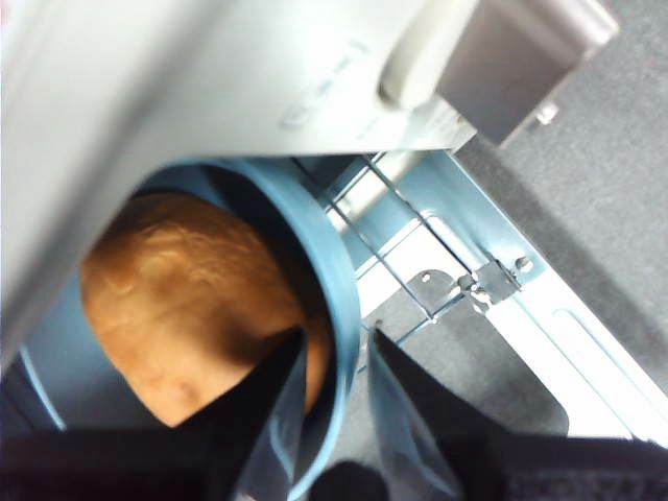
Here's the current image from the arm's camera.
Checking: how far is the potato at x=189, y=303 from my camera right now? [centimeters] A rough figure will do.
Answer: approximately 12 cm
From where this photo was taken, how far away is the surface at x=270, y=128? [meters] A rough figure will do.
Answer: approximately 0.06 m
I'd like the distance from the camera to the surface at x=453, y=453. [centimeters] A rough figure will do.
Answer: approximately 7 cm
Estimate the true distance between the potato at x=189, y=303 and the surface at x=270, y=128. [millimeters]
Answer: approximately 71 mm
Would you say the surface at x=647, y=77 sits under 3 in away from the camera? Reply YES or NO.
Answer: NO
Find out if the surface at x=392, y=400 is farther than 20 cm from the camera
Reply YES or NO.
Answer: NO
